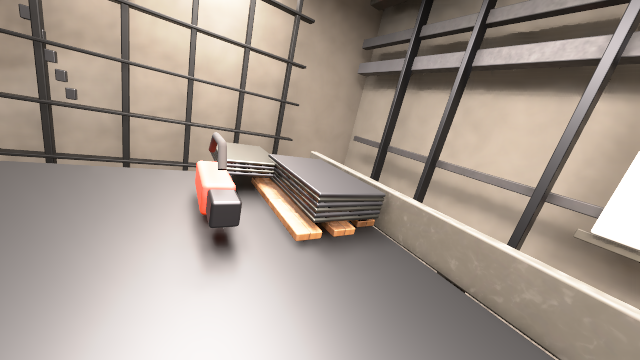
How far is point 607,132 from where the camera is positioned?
5.511 ft

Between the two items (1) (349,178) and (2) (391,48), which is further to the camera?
(2) (391,48)

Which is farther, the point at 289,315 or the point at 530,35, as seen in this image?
the point at 530,35

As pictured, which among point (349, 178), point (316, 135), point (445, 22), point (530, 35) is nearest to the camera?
point (349, 178)

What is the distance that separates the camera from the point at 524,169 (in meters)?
2.069

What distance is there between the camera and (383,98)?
352.1cm

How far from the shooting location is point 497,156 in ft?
7.369

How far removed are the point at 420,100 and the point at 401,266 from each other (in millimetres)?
2829

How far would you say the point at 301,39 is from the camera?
10.217ft

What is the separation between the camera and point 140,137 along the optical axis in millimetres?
2590

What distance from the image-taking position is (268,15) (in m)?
2.818

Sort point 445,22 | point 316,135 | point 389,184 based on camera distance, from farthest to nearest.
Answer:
point 316,135, point 389,184, point 445,22

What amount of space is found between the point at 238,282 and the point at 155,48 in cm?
294.8

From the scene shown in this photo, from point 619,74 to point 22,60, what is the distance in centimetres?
485.5

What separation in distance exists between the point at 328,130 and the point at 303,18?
1653mm

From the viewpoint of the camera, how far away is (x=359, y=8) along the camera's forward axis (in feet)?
11.094

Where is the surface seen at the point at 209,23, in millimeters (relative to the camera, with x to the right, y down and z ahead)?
(-1258, -1781, 2554)

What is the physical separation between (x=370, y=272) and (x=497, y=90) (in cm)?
258.2

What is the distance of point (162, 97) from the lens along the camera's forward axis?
8.422 ft

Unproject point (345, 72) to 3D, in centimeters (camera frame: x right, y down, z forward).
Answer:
(41.2, -173.8, 362.7)

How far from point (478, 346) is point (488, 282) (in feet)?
0.628

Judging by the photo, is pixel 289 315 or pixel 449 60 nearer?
pixel 289 315

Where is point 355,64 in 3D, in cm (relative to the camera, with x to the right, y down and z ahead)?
(58.1, -188.9, 366.9)
